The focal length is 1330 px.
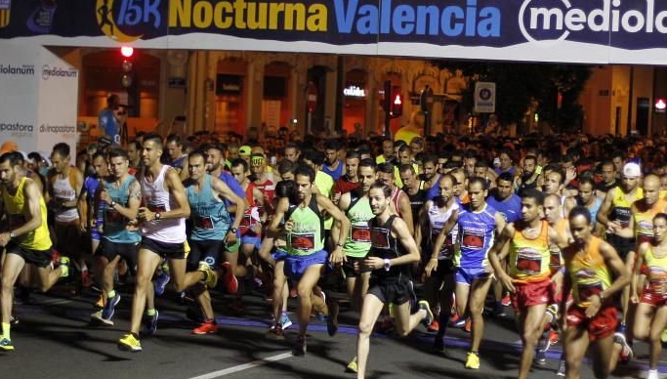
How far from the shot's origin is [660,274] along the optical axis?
11992 mm

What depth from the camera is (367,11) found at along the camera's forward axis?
20.4m

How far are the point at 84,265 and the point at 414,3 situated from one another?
273 inches

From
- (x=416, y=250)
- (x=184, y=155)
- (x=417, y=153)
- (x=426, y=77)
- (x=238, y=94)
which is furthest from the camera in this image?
(x=426, y=77)

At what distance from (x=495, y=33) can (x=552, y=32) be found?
859 mm

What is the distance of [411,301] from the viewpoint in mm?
12813

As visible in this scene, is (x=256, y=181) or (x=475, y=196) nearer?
(x=475, y=196)

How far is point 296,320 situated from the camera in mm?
14940

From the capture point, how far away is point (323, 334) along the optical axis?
14086 mm

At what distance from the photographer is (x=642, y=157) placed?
2660 cm

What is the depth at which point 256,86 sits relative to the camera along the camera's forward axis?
1656 inches

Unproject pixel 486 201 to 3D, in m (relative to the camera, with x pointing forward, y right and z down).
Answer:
(13.69, 1.59, 0.13)

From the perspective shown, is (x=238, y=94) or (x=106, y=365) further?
(x=238, y=94)

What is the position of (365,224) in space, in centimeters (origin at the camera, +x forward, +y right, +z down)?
(1230, 30, 32)

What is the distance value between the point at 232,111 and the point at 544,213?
102 feet

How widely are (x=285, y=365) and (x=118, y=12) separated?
35.3 feet

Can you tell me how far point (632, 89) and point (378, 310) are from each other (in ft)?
170

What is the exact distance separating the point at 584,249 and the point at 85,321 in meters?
6.44

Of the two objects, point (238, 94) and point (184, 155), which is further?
point (238, 94)

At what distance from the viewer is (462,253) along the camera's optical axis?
12864mm

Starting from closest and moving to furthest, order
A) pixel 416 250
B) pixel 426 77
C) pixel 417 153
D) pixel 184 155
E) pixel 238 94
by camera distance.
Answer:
pixel 416 250 < pixel 184 155 < pixel 417 153 < pixel 238 94 < pixel 426 77

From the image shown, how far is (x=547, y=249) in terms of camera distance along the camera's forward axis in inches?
437

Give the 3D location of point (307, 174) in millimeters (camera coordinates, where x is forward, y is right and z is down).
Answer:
(12630, -250, -144)
